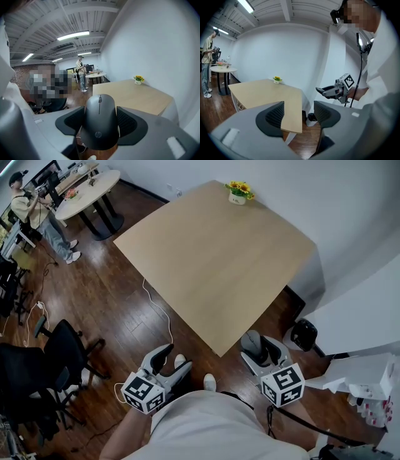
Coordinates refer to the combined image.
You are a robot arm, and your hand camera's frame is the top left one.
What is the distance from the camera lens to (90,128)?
0.206 ft

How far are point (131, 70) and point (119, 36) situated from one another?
1.206 m

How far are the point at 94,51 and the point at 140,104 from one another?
619.7cm

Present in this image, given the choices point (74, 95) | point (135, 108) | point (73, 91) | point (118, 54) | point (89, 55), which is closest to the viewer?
point (135, 108)

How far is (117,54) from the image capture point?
1792mm

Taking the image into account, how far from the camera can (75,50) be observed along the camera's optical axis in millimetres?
4195

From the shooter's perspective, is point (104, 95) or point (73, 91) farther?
point (73, 91)

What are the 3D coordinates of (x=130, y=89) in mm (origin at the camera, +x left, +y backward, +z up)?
(-483, -752, -144)

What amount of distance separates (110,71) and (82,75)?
153.0 centimetres

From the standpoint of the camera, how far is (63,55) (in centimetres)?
493.4

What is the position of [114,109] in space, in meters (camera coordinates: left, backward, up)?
(-0.026, -0.087, -0.055)

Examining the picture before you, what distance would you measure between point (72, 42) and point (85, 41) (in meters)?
1.013

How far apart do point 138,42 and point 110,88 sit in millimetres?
1096

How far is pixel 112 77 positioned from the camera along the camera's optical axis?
2656 mm

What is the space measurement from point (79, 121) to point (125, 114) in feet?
0.246

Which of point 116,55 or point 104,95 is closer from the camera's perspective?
point 104,95

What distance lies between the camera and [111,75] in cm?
289.0

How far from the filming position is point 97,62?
5812 millimetres

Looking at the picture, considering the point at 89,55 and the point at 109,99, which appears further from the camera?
the point at 89,55

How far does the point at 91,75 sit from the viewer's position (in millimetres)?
2348

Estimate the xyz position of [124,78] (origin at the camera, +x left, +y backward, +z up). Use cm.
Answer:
(-79.7, -155.9, 6.5)

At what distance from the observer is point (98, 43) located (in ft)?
14.022

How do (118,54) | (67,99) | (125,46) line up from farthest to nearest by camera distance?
(67,99), (118,54), (125,46)
